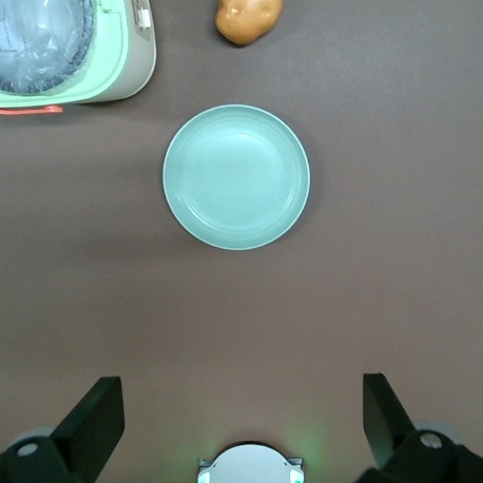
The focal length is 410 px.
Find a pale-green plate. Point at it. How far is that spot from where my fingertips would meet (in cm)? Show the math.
Where the fingertips would meet: at (247, 370), depth ~ 15.5 cm
Pale-green plate: at (236, 176), depth ~ 56.5 cm
Forward = object depth - fingertip depth = 56.5 - 15.5 = 41.0 cm
Right of the fingertips ~ -4.0 cm
Down from the fingertips ~ -12.8 cm
Straight-line distance = sqrt(forward**2 + right**2 + down**2) = sqrt(41.0**2 + (-4.0)**2 + (-12.8)**2) = 43.1 cm
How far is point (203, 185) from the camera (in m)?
0.567
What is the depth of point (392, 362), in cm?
66.9
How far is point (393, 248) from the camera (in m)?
0.610
